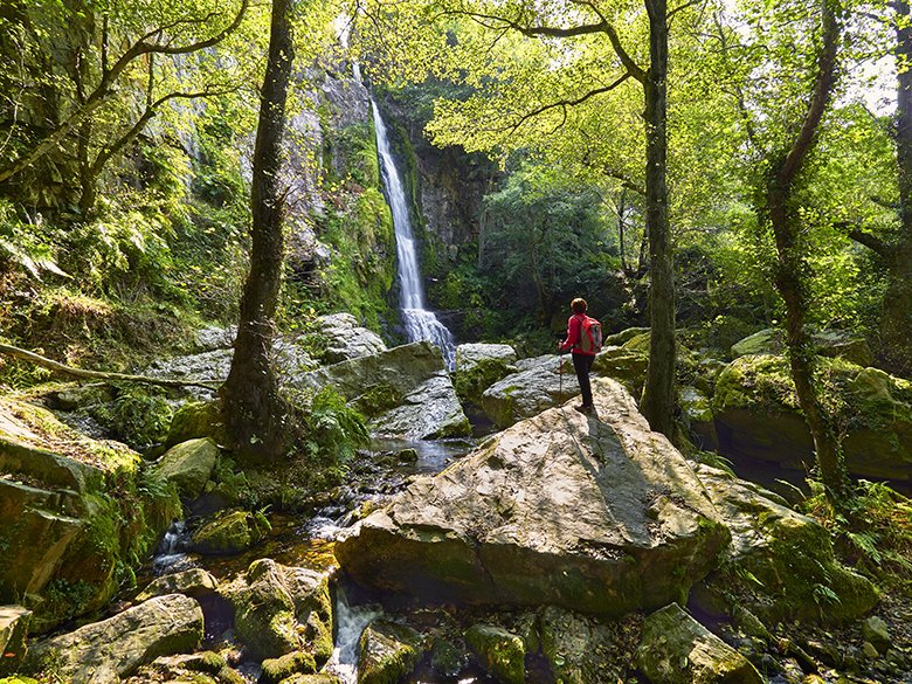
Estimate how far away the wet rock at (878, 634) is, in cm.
388.3
